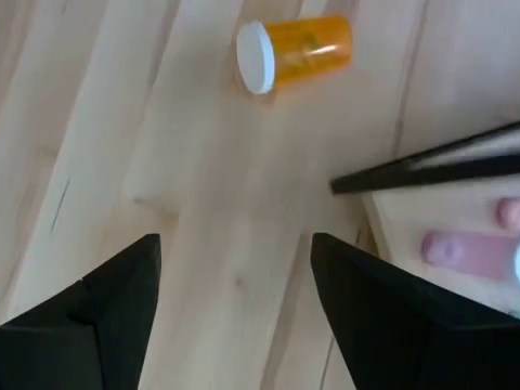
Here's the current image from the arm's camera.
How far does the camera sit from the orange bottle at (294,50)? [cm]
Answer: 21.9 cm
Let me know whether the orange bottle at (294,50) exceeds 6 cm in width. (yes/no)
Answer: no
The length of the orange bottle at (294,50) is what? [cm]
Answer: 7.6 cm
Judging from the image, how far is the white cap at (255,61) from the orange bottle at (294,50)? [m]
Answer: 0.025 m
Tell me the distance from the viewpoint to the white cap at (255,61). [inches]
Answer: 8.8 in
